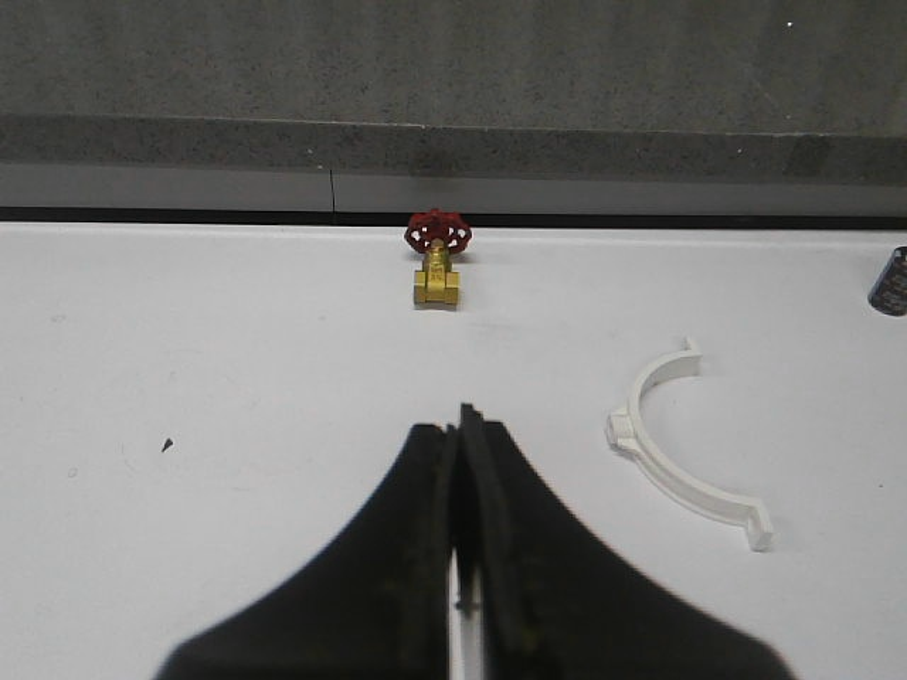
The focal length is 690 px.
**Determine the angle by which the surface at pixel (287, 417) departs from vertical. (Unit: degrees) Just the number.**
90

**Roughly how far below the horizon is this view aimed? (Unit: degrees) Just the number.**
44

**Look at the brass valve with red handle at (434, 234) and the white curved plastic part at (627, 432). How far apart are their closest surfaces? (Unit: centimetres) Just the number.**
14

